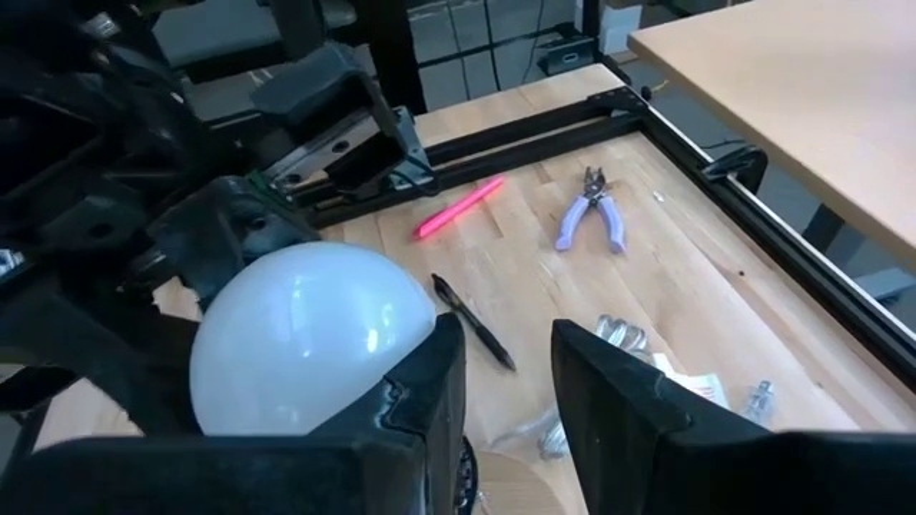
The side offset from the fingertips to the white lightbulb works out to 44 mm left.
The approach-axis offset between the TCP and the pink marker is 390 mm.
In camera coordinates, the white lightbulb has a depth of 98 mm.
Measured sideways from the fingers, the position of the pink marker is 18 mm left.
